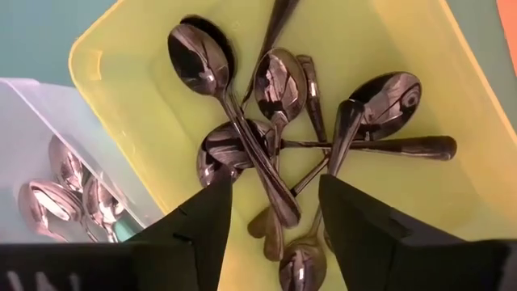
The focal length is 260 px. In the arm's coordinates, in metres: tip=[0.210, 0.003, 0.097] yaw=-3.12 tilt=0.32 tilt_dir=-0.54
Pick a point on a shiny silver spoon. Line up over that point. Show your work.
Shiny silver spoon: pixel (56, 198)
Spot straight below the gripper: (305, 148)
Offset right in the image: about -0.227 m
Offset up in the image: about -0.056 m
Image right, in the arm's axes = (cos(yaw), sin(yaw)) = (cos(-3.12), sin(-3.12)) = (-1.000, -0.022)
Image up, in the arm's axes = (-sin(yaw), cos(yaw)) = (0.022, -1.000)
Move = offset right * image right + offset up * image up = -0.227 * (-1.000, -0.022) + (-0.056) * (0.022, -1.000) = (0.226, 0.061) m
Target = tip + move = (0.210, 0.003) + (0.226, 0.061) = (0.436, 0.064) m
Length of the move = sqrt(0.226^2 + 0.061^2) = 0.234 m
Lined up before moving (within 0.02 m)? 0.234 >= 0.02, so no
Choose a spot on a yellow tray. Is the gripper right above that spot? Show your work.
Yellow tray: pixel (370, 37)
Spot straight below the gripper: (305, 148)
Offset right in the image: about 0.040 m
Offset up in the image: about 0.076 m
Image right, in the arm's axes = (cos(yaw), sin(yaw)) = (cos(-3.12), sin(-3.12)) = (-1.000, -0.022)
Image up, in the arm's axes = (-sin(yaw), cos(yaw)) = (0.022, -1.000)
Move = offset right * image right + offset up * image up = 0.040 * (-1.000, -0.022) + 0.076 * (0.022, -1.000) = (-0.038, -0.077) m
Target = tip + move = (0.210, 0.003) + (-0.038, -0.077) = (0.172, -0.074) m
Length of the move = sqrt((-0.038)^2 + (-0.077)^2) = 0.086 m
Lined up (within 0.02 m)? 0.086 >= 0.02, so no
